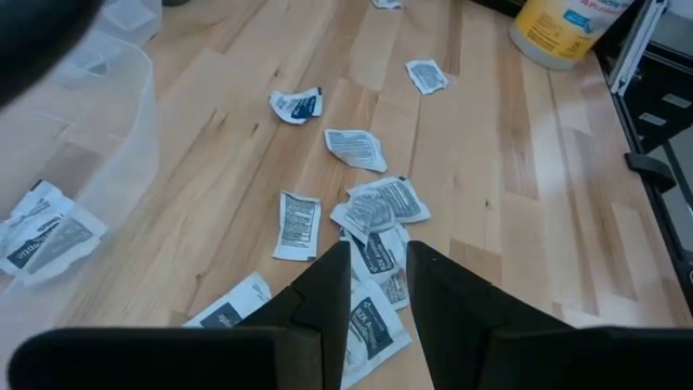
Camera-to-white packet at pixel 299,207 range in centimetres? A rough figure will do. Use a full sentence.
The white packet at pixel 299,207 lies at roughly 26 centimeters from the camera.
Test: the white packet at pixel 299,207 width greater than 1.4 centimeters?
yes
